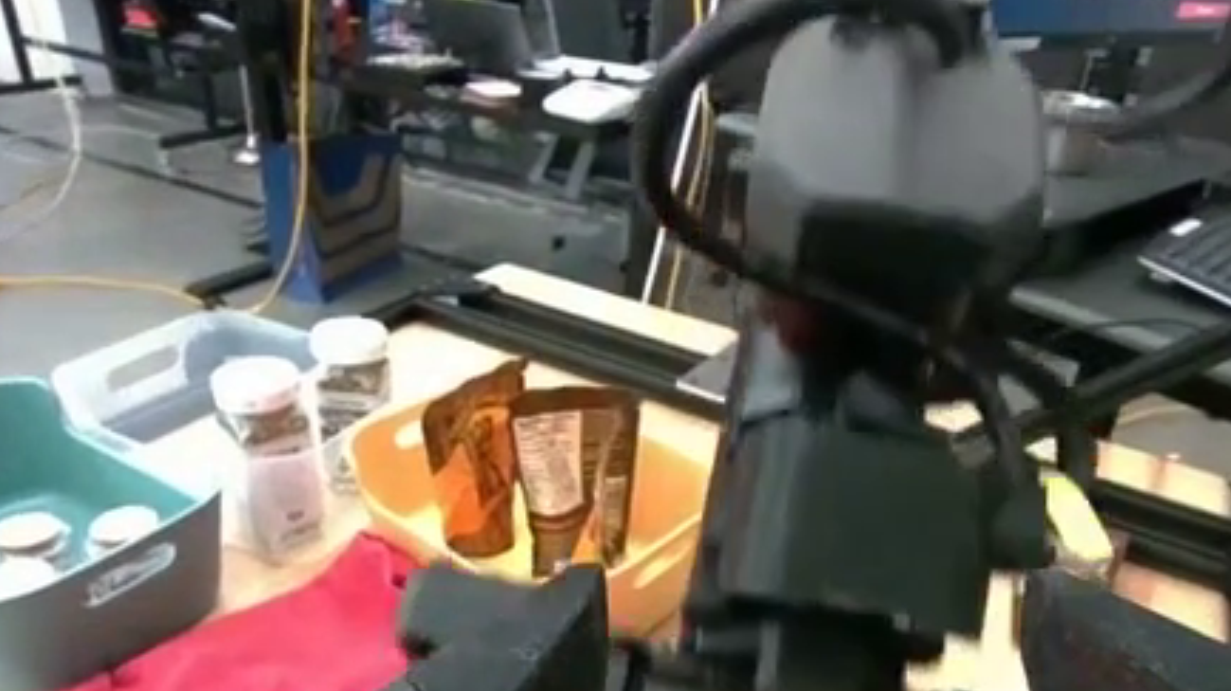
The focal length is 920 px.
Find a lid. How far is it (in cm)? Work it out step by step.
Location: (257, 385)
Endpoints: (211, 385), (299, 385)
Span in pixels = 299 − 211 = 88 px
Actual span ≈ 4.8 cm
Distance from the camera = focal length × actual span ÷ span in pixels = 920 × 4.8 ÷ 88 = 50.2 cm
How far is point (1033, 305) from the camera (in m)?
0.940
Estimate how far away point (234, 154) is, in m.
4.209
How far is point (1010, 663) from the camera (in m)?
0.551
